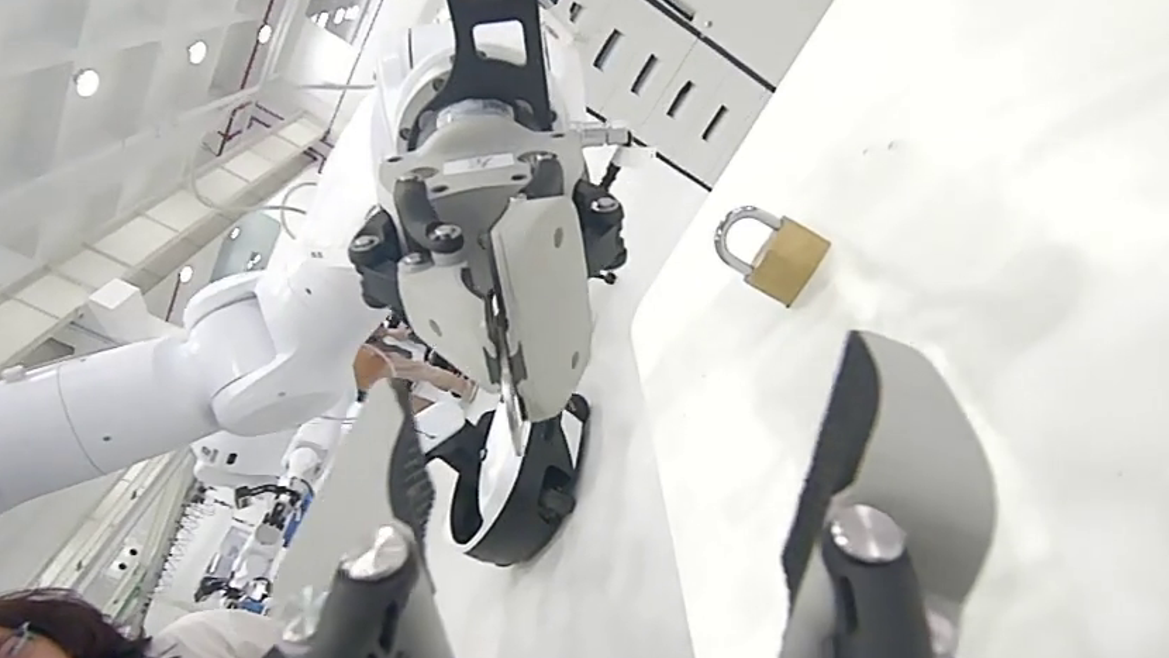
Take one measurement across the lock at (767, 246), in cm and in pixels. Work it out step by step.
Actual size ≈ 4.3 cm
Edges: (746, 282), (786, 217)
Size in the image = √((786 − 746)² + (282 − 217)²) = 76 px
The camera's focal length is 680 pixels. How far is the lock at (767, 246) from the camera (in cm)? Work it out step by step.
Distance from the camera = focal length × actual size ÷ size in the image = 680 × 4.3 ÷ 76 = 38.5 cm
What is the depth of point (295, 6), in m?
5.922
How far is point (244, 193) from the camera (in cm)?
598.9
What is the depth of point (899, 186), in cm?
34.9
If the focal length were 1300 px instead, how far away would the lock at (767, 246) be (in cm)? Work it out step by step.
Distance from the camera = focal length × actual size ÷ size in the image = 1300 × 4.3 ÷ 76 = 73.6 cm
